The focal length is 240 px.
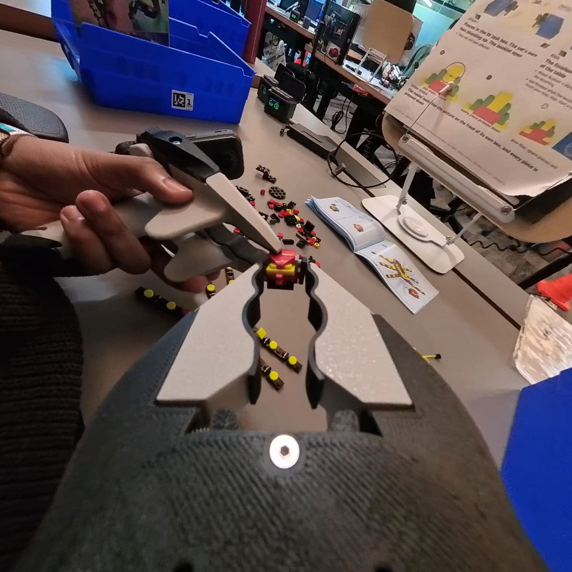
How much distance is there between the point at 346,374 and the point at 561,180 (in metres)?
0.446

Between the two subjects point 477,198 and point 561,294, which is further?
point 561,294

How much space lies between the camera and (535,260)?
2.768 meters

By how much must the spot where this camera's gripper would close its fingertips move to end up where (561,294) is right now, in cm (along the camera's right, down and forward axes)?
(259.5, 9.2, 210.8)

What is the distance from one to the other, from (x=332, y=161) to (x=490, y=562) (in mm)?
675

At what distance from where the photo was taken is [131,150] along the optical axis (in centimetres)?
18.1

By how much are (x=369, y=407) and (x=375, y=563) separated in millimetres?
29

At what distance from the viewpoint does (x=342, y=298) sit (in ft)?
0.336

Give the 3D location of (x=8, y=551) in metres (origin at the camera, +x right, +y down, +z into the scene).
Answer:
(-0.124, 0.119, 0.107)

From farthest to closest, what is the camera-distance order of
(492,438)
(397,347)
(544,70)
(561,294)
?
(561,294), (544,70), (492,438), (397,347)

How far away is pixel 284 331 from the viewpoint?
26.2cm

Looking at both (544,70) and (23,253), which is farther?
(544,70)

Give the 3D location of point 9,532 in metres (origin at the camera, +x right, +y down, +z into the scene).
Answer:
(-0.126, 0.112, 0.109)

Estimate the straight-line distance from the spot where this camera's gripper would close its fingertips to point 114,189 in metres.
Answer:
0.128

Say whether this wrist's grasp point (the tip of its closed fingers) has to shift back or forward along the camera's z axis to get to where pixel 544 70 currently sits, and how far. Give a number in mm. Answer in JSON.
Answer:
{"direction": "forward", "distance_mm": 170}

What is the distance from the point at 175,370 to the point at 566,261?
2178mm

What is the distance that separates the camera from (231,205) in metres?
0.144

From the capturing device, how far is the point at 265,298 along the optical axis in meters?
0.281

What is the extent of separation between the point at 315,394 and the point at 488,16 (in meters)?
0.589

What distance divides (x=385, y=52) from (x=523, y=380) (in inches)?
82.13

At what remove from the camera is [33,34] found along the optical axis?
471 mm

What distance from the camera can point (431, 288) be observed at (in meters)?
0.414

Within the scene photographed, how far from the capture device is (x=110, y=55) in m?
0.355

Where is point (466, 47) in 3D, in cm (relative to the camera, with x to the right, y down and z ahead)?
(27.6, -36.4, 36.6)

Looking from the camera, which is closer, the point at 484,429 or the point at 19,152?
the point at 19,152

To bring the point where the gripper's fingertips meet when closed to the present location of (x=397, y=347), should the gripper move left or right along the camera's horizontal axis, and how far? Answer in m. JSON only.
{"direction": "right", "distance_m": 0.037}

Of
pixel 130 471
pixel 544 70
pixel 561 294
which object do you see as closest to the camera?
pixel 130 471
